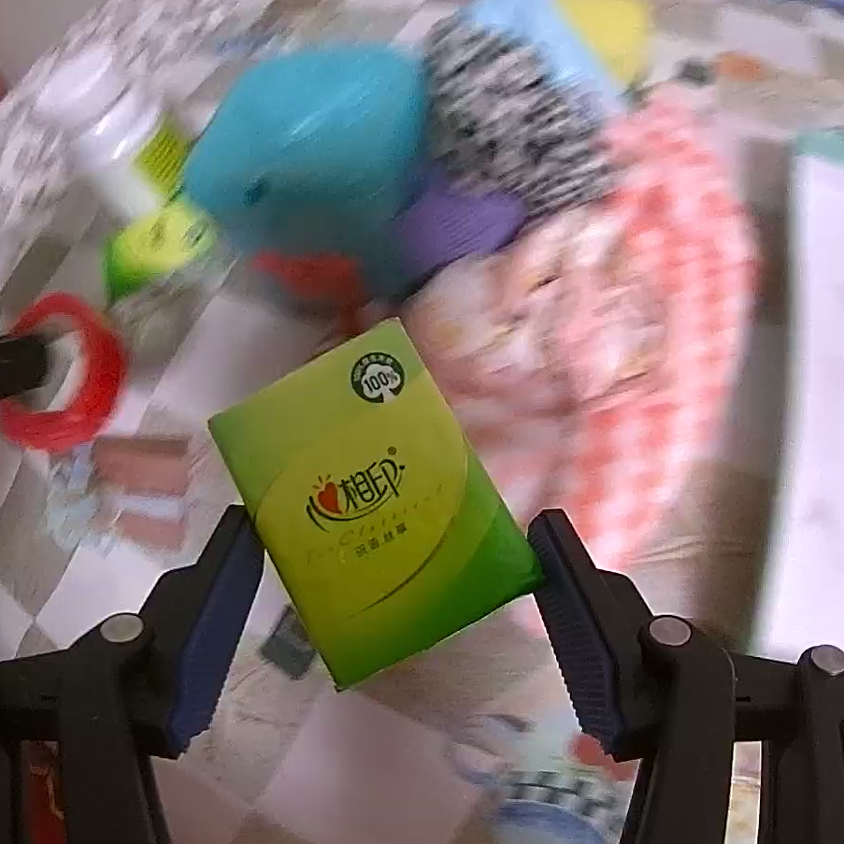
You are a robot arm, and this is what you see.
Query: As a shutter curtain closes across the frame starting from the left, which is hidden last, the green tissue pack or the leopard scrunchie?
Result: the leopard scrunchie
Query: After img = np.flipud(img), which side of the leopard scrunchie is the green tissue pack on, left or right?
Result: left
